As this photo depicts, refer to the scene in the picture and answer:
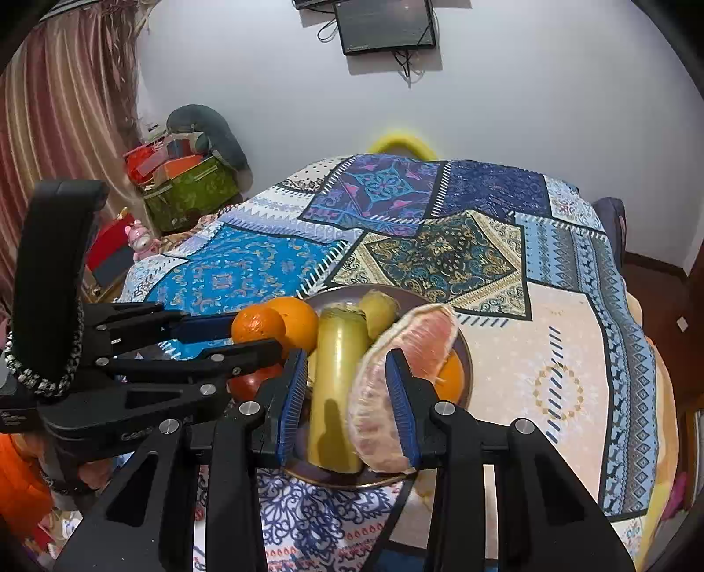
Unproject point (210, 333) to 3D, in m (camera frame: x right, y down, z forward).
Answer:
(-0.090, 0.028, 0.168)

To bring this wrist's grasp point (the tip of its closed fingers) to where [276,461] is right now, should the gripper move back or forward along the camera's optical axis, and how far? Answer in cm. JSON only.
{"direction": "back", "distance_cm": 6.5}

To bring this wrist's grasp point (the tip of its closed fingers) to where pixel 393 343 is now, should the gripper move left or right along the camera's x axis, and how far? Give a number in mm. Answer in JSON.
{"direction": "right", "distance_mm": 26}

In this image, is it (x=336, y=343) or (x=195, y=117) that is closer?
(x=336, y=343)

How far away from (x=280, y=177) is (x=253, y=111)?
1.387ft

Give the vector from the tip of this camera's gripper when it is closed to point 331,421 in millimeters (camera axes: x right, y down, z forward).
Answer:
(-9, 43, 25)

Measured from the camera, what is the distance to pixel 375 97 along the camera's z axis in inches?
38.65

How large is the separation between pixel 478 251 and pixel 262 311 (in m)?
0.275

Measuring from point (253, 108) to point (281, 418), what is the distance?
1567 mm

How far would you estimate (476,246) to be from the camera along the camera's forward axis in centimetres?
32.1

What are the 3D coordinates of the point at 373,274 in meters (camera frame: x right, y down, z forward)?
(0.035, -0.021, 0.332)

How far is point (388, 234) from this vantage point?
39.0cm

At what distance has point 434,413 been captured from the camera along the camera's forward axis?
0.245 feet

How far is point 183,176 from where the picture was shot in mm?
1152

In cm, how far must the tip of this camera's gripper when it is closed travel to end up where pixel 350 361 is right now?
4.3

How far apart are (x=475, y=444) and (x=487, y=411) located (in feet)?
0.483

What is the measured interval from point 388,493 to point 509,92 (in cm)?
130.8

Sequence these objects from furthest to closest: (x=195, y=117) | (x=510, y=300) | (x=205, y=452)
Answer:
(x=195, y=117) → (x=510, y=300) → (x=205, y=452)

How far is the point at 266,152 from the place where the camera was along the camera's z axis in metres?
1.339

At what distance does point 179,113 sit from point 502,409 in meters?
1.843

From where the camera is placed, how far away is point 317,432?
0.154 m

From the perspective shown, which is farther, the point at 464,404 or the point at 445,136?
the point at 445,136

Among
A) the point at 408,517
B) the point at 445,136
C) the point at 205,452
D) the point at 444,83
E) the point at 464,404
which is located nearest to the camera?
the point at 205,452

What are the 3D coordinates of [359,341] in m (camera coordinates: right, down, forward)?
(0.010, 0.033, 0.179)

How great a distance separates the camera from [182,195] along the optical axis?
117.1 cm

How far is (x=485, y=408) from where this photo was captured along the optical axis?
17.8 cm

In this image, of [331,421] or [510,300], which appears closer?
[331,421]
